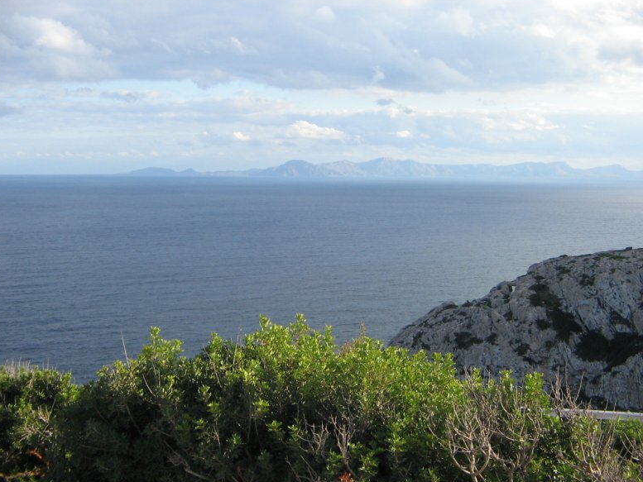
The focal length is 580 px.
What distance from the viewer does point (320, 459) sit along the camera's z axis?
1018 cm

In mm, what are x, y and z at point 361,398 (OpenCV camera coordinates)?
(745, 2946, 10903)

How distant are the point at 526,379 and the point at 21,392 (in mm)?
13001

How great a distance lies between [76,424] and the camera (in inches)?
463

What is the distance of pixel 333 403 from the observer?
1150 centimetres

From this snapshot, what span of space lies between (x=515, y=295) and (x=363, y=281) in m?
30.9

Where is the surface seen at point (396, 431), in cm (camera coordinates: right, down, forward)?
(130, 330, 1004)

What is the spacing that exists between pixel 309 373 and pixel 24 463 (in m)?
8.02

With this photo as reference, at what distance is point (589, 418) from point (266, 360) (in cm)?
620

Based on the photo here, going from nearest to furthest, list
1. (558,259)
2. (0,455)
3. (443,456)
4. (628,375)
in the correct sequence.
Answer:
1. (443,456)
2. (0,455)
3. (628,375)
4. (558,259)

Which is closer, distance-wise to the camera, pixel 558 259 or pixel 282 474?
pixel 282 474

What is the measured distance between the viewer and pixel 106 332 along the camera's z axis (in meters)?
52.2

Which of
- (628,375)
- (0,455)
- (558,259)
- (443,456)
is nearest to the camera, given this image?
(443,456)

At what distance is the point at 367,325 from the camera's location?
5702 centimetres

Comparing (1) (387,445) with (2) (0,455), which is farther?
(2) (0,455)

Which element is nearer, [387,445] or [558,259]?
[387,445]

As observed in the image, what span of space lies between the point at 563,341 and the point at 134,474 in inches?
1399

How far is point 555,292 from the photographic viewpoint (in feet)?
147

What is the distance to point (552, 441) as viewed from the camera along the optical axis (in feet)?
34.1

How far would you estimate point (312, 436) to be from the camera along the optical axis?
35.3 ft

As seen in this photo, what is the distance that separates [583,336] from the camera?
134 ft

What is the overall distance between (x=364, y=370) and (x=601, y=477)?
4.60 meters

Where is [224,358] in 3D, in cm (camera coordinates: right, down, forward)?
(-217, 263, 1305)
